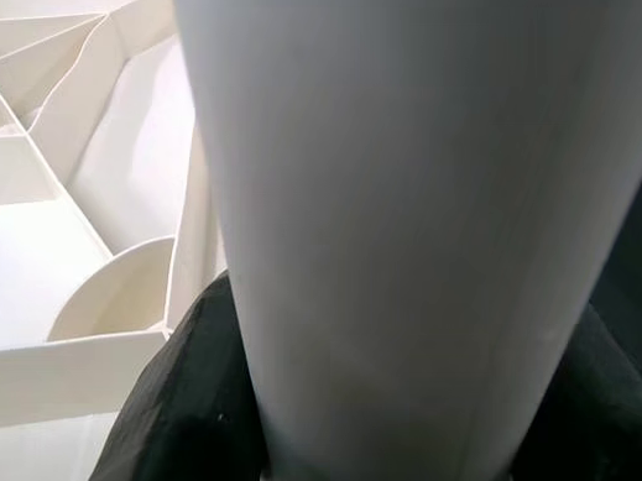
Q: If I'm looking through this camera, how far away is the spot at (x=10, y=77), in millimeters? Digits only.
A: 263
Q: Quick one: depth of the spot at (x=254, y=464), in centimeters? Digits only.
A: 6
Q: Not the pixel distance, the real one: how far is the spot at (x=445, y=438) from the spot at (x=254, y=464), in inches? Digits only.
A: 1
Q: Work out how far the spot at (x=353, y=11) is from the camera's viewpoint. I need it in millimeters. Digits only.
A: 41
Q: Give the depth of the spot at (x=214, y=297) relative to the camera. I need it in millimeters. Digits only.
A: 71
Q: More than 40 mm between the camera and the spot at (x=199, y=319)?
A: yes
